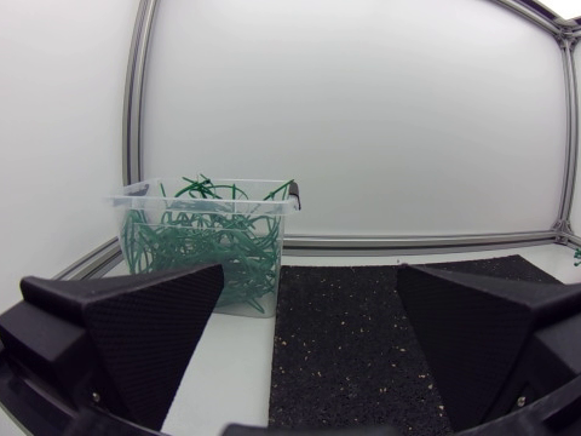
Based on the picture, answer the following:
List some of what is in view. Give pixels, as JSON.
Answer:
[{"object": "bin", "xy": [206, 194]}]

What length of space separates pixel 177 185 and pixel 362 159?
402mm

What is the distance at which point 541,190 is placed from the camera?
0.610 meters

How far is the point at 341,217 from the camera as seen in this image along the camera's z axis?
0.637 metres

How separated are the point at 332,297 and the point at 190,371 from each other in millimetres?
242

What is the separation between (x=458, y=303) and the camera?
0.064m

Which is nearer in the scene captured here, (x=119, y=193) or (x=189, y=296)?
(x=189, y=296)

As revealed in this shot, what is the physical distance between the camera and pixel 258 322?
14.39 inches

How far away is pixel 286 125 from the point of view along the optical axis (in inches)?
22.83

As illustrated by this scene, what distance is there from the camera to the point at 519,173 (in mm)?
599

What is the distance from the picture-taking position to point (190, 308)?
3.20 inches

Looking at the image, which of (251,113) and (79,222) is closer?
(79,222)

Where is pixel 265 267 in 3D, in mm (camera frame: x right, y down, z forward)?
(-32, 63, 351)

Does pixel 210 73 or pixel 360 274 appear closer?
pixel 360 274

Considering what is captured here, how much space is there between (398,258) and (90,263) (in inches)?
25.51

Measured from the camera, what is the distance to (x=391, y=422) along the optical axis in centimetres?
18.8

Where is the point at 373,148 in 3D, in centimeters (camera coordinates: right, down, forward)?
(18.9, -15.8, 59.1)

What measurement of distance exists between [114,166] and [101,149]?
64 millimetres
